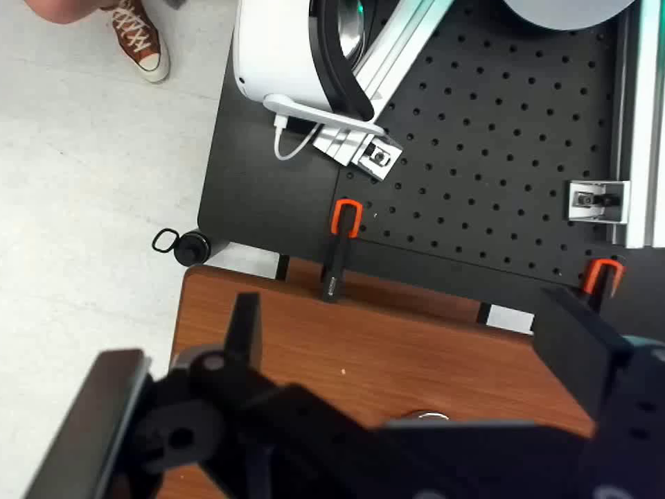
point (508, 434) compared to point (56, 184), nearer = point (508, 434)
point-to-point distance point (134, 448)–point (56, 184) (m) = 1.378
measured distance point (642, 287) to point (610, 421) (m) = 0.521
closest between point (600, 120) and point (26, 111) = point (600, 120)
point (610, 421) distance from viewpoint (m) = 0.090
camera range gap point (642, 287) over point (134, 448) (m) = 0.440
